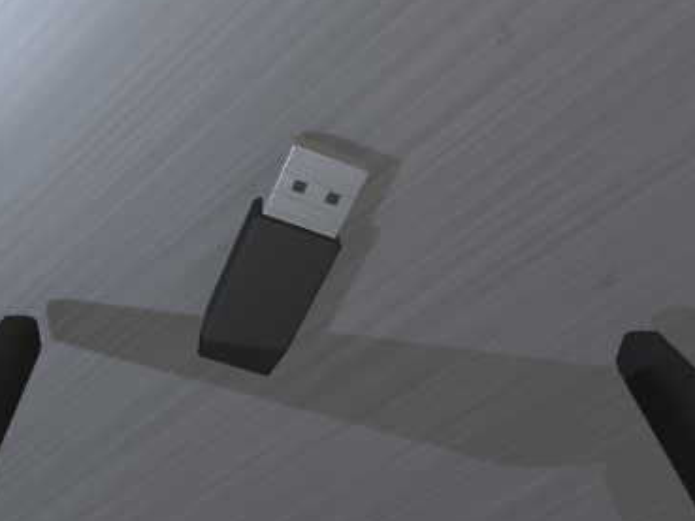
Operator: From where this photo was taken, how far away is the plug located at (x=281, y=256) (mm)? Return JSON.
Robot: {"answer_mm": 112}
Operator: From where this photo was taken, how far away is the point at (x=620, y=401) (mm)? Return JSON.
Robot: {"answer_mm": 144}
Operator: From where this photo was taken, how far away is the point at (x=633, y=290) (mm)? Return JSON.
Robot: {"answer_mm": 131}
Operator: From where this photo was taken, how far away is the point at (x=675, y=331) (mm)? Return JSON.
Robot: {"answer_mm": 137}
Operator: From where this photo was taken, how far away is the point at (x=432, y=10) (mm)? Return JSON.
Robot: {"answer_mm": 102}
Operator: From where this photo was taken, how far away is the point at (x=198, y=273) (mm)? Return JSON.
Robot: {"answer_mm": 120}
